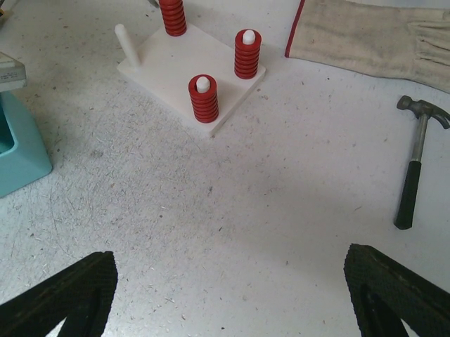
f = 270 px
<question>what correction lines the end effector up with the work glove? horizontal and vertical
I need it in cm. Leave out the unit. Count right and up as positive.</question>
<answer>[20, 6]</answer>
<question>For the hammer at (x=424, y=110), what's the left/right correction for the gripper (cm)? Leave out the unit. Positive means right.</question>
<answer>24</answer>
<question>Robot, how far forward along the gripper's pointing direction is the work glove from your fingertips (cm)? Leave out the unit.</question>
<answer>33</answer>
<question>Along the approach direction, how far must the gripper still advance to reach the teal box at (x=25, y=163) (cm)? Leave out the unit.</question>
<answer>17</answer>
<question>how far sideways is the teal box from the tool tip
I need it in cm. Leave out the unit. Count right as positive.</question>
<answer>-21</answer>
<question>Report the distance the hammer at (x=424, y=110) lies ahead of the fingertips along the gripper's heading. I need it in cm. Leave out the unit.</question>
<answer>26</answer>
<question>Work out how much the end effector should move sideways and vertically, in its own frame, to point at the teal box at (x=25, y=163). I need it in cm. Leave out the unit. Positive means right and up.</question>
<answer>[-21, -5]</answer>
